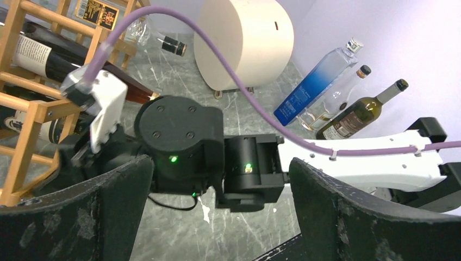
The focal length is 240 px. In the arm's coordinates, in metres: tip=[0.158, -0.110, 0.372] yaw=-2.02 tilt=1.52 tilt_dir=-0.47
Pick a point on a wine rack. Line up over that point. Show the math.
Wine rack: pixel (37, 118)
Where the gripper would land: (141, 250)
Gap right in the image ≈ -0.147 m
Gap up in the image ≈ 0.068 m
Image right, in the arm's axes = (cos(yaw), sin(yaw)) = (cos(-2.02), sin(-2.02)) = (-0.434, -0.901)
Image up, in the arm's axes = (-sin(yaw), cos(yaw)) = (0.901, -0.434)
Move = gap right × image right + gap up × image up = -0.147 × (-0.434, -0.901) + 0.068 × (0.901, -0.434) = (0.125, 0.103) m
New position = tip + move = (0.158, -0.110) + (0.125, 0.103) = (0.283, -0.007) m
Length of the move = √(0.125² + 0.103²) = 0.162 m
Already lined up (within 0.02 m)? 0.162 ≥ 0.02, so no
